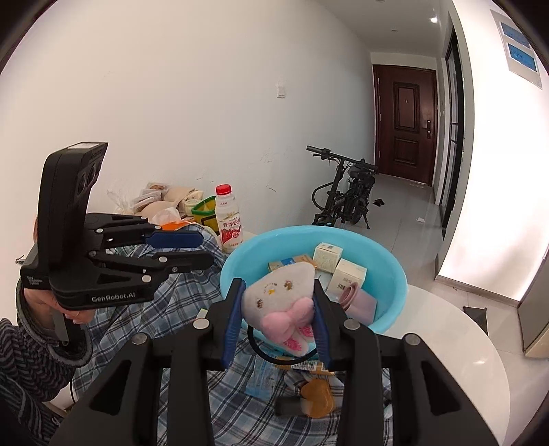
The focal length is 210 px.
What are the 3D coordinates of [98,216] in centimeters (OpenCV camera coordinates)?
(-17.9, -1.4, 16.2)

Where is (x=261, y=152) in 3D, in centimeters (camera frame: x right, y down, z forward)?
(-7.1, -47.3, 123.0)

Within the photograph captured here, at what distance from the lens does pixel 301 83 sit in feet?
4.367

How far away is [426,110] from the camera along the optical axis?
8.099ft

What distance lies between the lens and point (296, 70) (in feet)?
4.046

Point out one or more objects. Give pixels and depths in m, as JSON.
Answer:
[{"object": "plush toy", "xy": [280, 302], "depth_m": 0.096}]

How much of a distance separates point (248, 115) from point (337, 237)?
3.119ft

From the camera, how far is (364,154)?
2.959m

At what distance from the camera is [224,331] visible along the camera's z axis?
77 millimetres

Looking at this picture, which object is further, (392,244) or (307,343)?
(392,244)

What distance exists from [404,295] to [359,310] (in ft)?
0.265

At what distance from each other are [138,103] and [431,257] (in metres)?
2.293

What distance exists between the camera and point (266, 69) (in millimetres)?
1026

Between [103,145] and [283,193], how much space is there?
4.702ft

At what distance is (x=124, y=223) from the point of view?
0.176 metres

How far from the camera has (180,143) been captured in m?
0.803

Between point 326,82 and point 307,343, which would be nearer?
point 307,343

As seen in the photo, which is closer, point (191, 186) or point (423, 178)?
point (191, 186)
